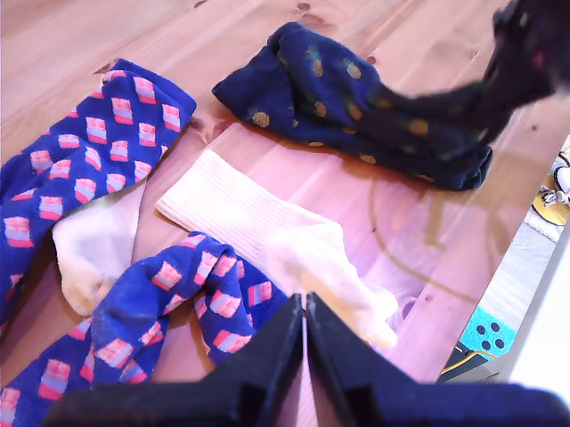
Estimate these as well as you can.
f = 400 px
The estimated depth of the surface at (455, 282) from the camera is 0.34 m.
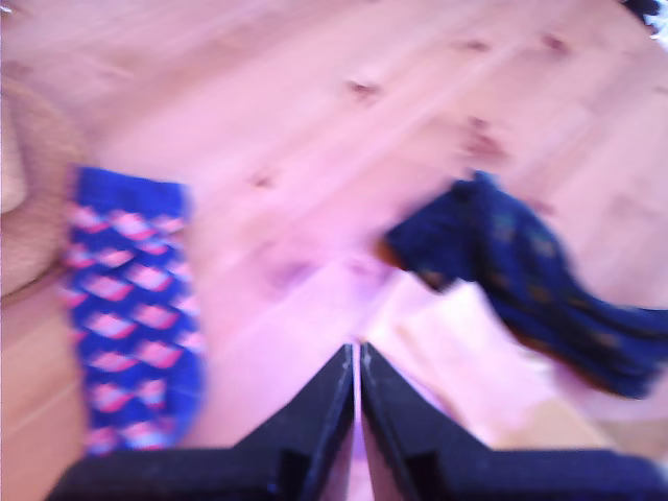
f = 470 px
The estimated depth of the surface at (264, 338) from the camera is 0.36 m.
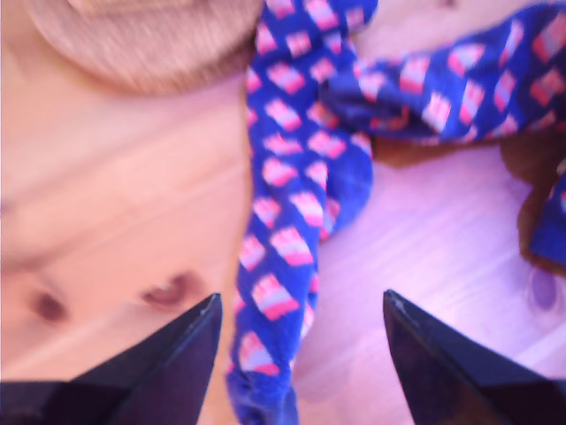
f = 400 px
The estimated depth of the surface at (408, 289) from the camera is 0.25 m.
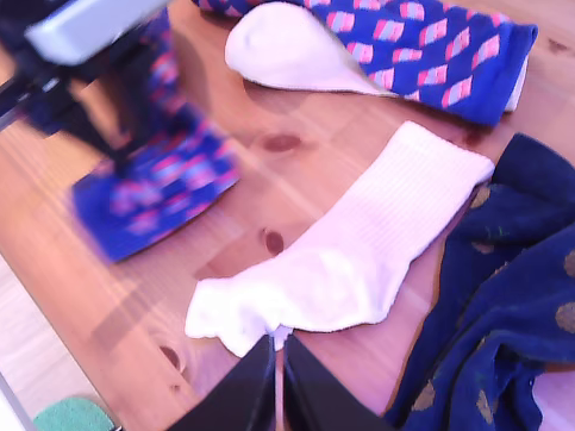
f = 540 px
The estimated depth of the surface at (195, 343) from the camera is 0.32 m.
